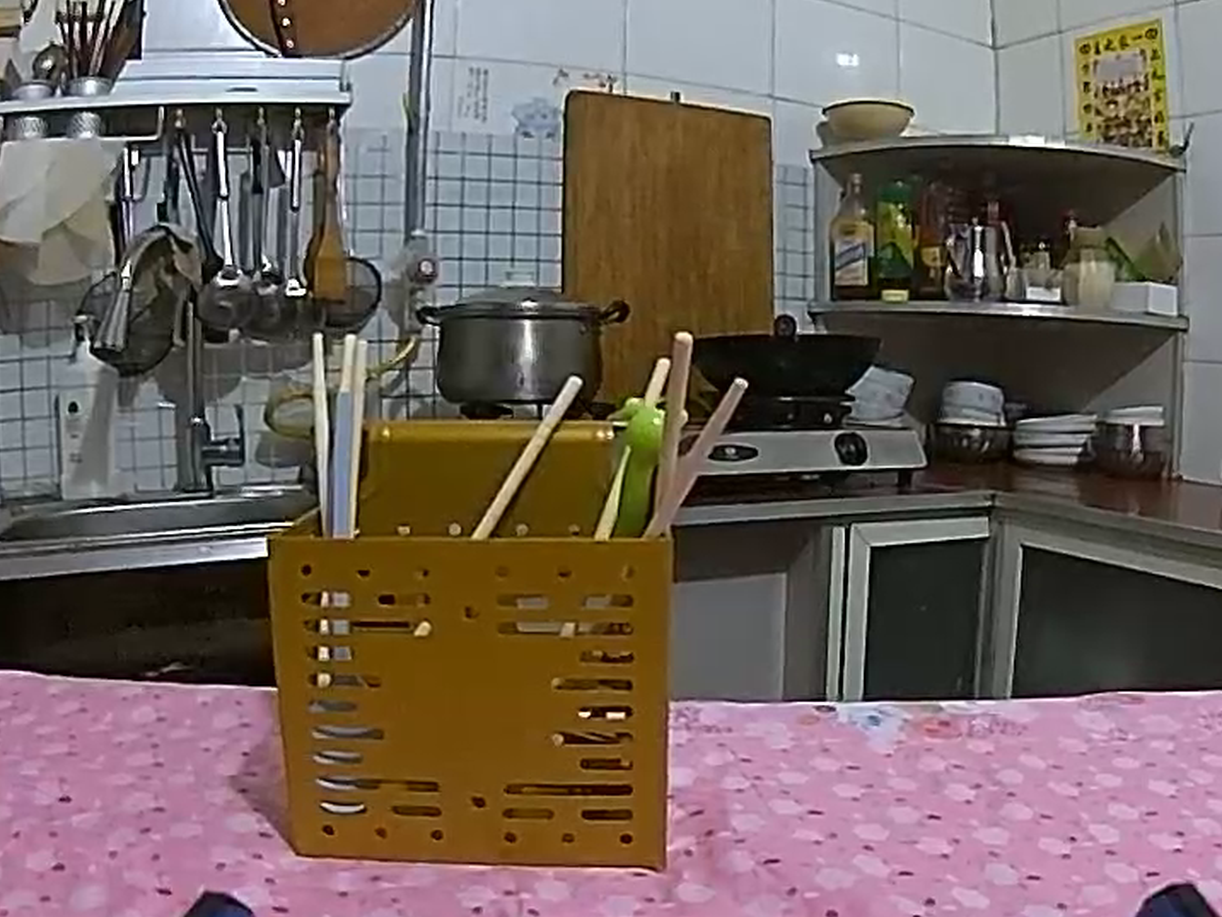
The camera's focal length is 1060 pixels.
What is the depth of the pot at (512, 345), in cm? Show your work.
True size ≈ 23.5 cm
Opposite edges: (437, 347), (601, 347)
Size in pixels = 601 - 437 = 164 px
Depth = focal length × true size / size in pixels = 1060 × 23.5 / 164 = 151.9 cm
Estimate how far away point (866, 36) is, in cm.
202.3
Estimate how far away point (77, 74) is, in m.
1.294
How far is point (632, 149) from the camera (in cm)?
180.8
